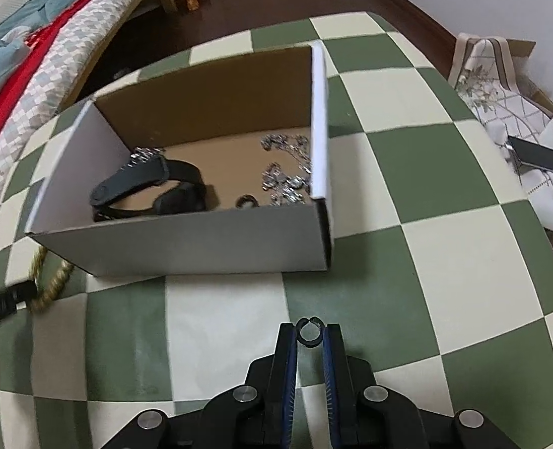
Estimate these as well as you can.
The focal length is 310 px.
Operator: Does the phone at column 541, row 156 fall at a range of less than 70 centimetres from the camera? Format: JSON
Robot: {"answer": true}
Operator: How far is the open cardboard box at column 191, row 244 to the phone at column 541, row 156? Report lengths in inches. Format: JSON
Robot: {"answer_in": 25.3}
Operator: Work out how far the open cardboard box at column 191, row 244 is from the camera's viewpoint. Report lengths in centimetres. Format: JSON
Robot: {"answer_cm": 15.1}
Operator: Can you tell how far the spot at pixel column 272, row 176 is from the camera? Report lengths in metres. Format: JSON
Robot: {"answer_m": 0.212}
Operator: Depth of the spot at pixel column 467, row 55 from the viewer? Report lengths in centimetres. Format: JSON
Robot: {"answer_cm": 49.4}
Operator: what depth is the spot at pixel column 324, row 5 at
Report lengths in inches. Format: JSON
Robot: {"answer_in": 51.1}
